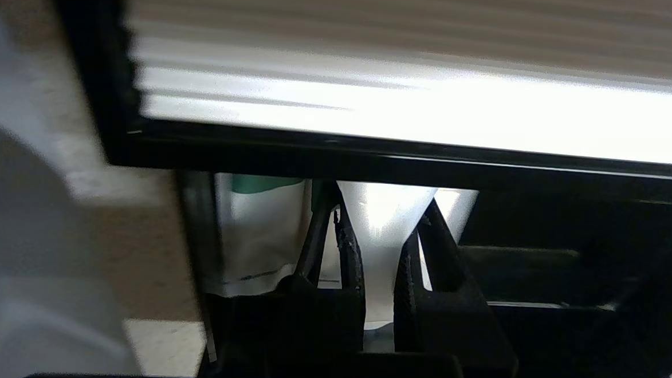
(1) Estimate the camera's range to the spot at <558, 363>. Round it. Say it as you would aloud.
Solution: Sixteen centimetres.
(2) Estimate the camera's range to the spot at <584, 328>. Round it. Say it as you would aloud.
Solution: Eighteen centimetres.
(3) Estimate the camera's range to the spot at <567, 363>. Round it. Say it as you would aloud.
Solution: Sixteen centimetres.
